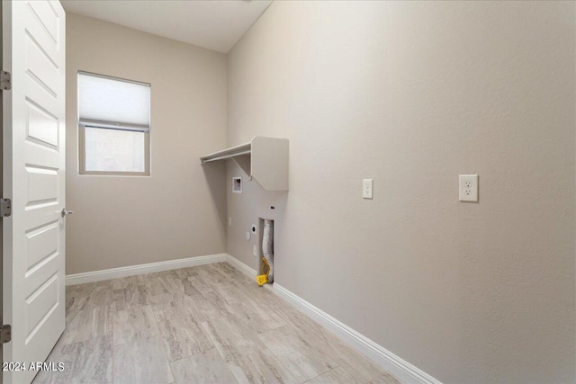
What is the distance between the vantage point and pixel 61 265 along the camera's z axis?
190 cm

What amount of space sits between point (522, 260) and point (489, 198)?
26cm

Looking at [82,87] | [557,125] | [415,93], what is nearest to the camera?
[557,125]

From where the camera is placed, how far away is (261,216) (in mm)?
2846

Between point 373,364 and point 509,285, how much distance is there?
0.91 m

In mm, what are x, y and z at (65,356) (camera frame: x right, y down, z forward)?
(-1348, 997, 1652)

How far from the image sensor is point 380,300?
1602 millimetres

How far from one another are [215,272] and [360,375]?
2.14 meters

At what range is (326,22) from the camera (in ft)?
6.42

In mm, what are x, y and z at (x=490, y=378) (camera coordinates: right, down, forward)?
(838, 769, 1127)

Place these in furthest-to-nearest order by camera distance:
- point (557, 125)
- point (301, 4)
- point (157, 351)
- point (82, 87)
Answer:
point (82, 87), point (301, 4), point (157, 351), point (557, 125)

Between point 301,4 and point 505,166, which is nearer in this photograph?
point 505,166

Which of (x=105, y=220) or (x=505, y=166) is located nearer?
(x=505, y=166)

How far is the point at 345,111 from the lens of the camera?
1.82m

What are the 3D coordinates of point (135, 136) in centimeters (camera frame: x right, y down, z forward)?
(-180, -66, 321)

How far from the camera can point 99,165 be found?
3023 millimetres

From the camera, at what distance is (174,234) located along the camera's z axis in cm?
337

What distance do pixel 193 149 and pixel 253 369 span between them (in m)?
2.66

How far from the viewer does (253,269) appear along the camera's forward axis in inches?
119

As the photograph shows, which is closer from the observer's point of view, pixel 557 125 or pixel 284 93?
pixel 557 125

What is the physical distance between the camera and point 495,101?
1.10m

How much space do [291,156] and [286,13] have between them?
50.3 inches

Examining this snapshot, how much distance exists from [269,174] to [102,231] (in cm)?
207
